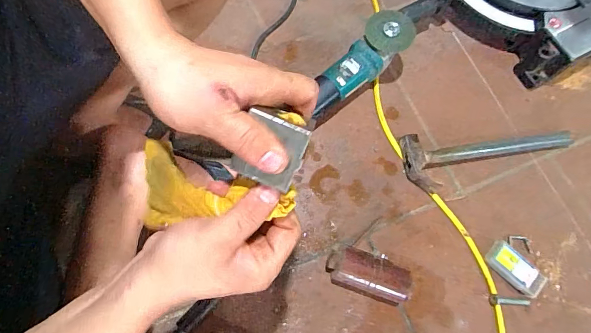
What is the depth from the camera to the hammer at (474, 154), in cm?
67.7
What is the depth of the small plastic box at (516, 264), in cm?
62.1
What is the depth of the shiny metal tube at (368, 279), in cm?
59.1
